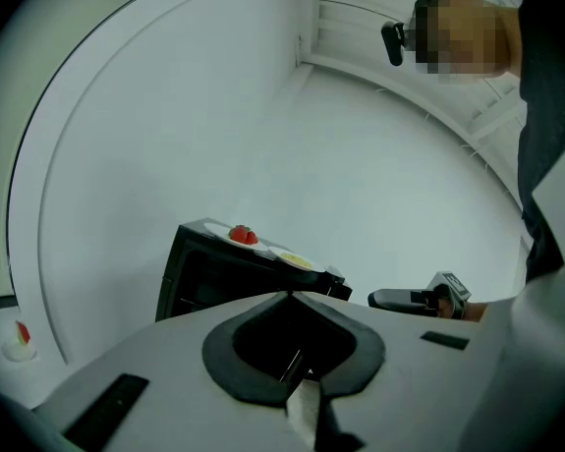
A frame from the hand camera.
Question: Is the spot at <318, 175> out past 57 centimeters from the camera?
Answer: yes

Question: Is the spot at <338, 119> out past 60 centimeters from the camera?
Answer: yes

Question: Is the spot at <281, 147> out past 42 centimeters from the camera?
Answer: yes

